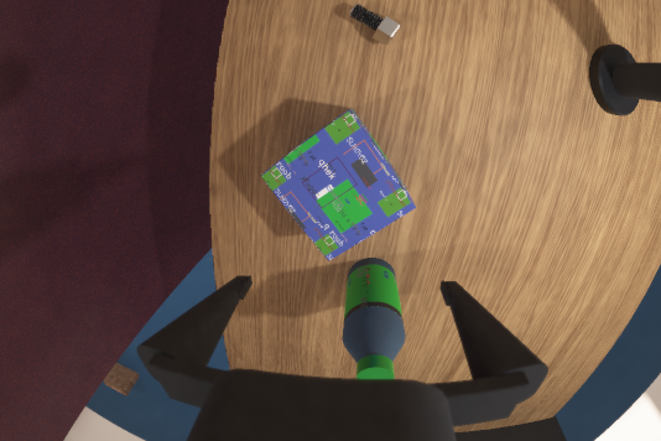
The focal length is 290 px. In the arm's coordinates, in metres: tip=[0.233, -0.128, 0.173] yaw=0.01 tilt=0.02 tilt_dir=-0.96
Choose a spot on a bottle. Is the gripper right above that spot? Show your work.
Bottle: pixel (373, 318)
Where the gripper would land: (352, 207)
Gap right in the picture ≈ 0.018 m
Gap up in the picture ≈ -0.085 m
Picture right, in the arm's axes = (cos(yaw), sin(yaw)) = (cos(0.01), sin(0.01)) = (1.000, 0.010)
Picture up, in the arm's axes = (-sin(yaw), cos(yaw)) = (-0.010, 1.000)
Move = gap right · picture right + gap up · picture up = 0.018 · (1.000, 0.010) + (-0.085) · (-0.010, 1.000) = (0.019, -0.085) m
Target = tip + move = (0.233, -0.128) + (0.019, -0.085) = (0.252, -0.213) m
Distance to move = √(0.019² + (-0.085)²) = 0.087 m
Lined up (within 0.02 m)? 0.087 ≥ 0.02, so no
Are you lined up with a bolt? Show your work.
Bolt: pixel (378, 24)
Where the gripper would land: (352, 207)
Gap right in the picture ≈ 0.021 m
Gap up in the picture ≈ 0.159 m
Picture right, in the arm's axes = (cos(yaw), sin(yaw)) = (cos(0.01), sin(0.01)) = (1.000, 0.010)
Picture up, in the arm's axes = (-sin(yaw), cos(yaw)) = (-0.010, 1.000)
Move = gap right · picture right + gap up · picture up = 0.021 · (1.000, 0.010) + 0.159 · (-0.010, 1.000) = (0.019, 0.159) m
Target = tip + move = (0.233, -0.128) + (0.019, 0.159) = (0.252, 0.031) m
Distance to move = √(0.019² + 0.159²) = 0.160 m
Lined up (within 0.02 m)? 0.160 ≥ 0.02, so no
